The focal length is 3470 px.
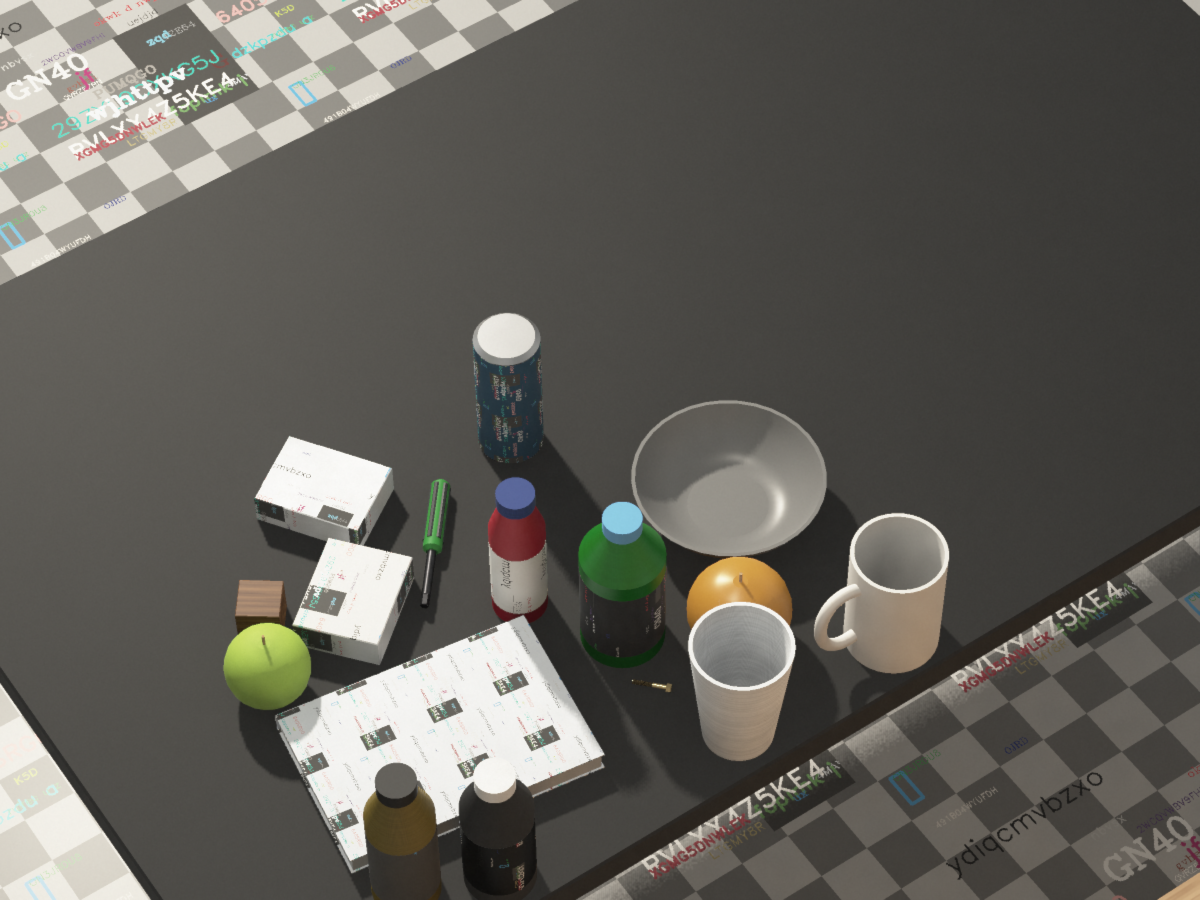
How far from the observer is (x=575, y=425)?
9.260 feet

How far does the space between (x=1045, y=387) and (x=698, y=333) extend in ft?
0.948

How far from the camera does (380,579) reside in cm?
269.5

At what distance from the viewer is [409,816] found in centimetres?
245.5

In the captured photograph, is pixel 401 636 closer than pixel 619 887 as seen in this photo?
Yes

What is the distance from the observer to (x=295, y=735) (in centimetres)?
262.0

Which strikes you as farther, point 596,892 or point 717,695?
point 596,892

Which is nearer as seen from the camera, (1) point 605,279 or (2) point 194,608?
(2) point 194,608

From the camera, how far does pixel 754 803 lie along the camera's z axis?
3.340m

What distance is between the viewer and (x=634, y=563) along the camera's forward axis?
2.589 metres

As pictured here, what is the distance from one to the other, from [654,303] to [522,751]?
466 millimetres

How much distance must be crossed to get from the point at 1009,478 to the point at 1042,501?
3.4 cm

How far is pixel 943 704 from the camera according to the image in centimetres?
340.8

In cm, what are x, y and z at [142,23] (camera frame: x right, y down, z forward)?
(-52.5, -48.9, 398.3)

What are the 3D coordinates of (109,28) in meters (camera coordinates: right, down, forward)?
(-0.562, -0.483, 3.978)

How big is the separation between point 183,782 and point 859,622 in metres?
0.526

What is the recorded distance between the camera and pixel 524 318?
8.916 feet
